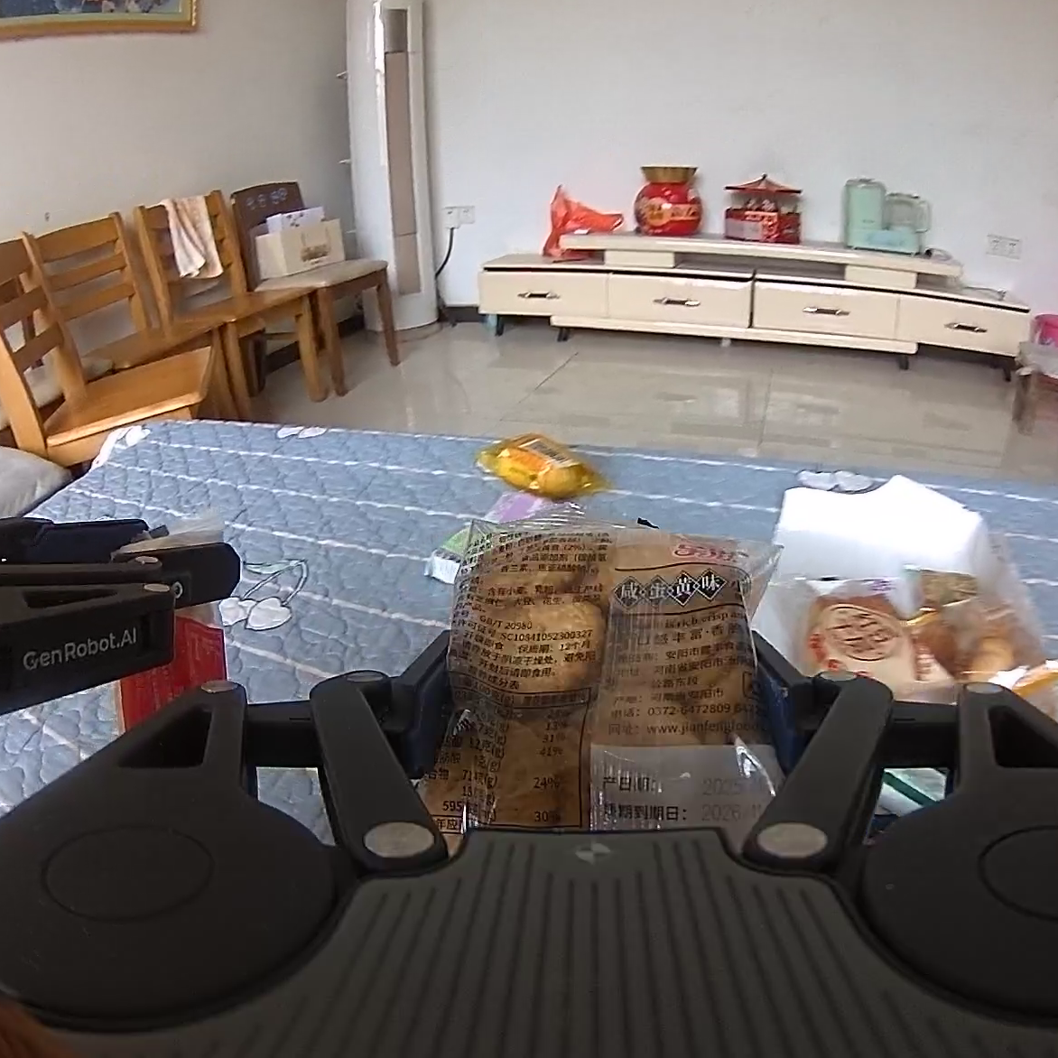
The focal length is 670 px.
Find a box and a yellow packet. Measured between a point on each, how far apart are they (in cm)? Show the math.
Box: pixel (302, 247), depth ≈ 213.8 cm
Yellow packet: pixel (533, 463), depth ≈ 53.3 cm
Offset across the image ≈ 131.3 cm
Depth offset = 213.8 - 53.3 = 160.5 cm
Straight-line distance = sqrt(offset across the image^2 + depth offset^2) = sqrt(131.3^2 + 160.5^2) = 207.4 cm
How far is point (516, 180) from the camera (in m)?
2.65
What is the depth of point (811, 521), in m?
0.49
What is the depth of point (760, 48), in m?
2.15
